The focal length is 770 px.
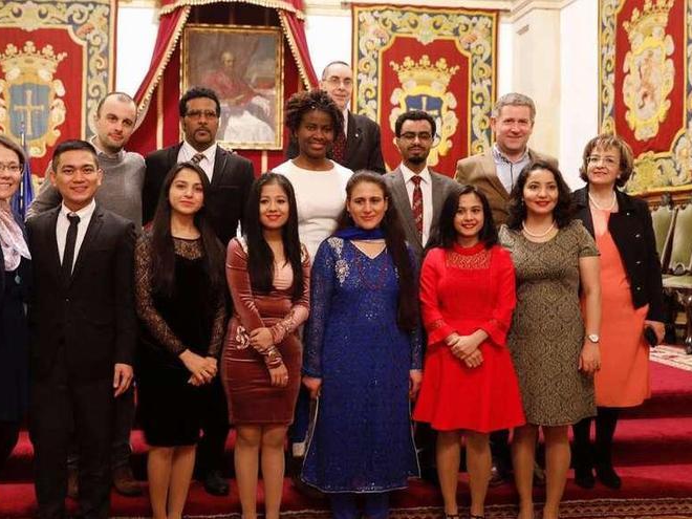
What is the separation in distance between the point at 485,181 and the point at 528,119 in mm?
317

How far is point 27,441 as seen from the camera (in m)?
3.37

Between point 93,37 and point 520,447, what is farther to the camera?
point 93,37

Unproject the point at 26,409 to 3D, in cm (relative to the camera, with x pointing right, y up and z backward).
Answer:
(-105, -49, -248)

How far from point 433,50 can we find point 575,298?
6203 millimetres

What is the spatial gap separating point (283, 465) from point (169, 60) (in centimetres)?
619

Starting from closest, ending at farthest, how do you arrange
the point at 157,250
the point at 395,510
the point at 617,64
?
the point at 157,250, the point at 395,510, the point at 617,64

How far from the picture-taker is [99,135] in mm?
3195

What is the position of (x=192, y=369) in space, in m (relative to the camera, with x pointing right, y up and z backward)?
(-0.52, -0.37, -2.57)

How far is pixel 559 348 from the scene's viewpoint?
2934mm

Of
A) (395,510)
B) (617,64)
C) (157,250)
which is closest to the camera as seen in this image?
(157,250)

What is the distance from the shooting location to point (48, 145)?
7998mm

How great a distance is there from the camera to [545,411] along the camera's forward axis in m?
2.90

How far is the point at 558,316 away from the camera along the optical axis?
2.93 metres

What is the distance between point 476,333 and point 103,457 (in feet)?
4.49

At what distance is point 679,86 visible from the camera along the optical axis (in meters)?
6.58

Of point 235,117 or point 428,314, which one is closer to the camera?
point 428,314

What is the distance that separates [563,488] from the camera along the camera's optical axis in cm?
301

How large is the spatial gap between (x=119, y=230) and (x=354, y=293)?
0.87m

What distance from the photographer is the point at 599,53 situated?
779 cm

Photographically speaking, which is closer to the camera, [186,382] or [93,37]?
[186,382]

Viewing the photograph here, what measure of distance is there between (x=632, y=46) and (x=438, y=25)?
2.24 meters

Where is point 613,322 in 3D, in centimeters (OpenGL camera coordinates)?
(106, -25, -312)
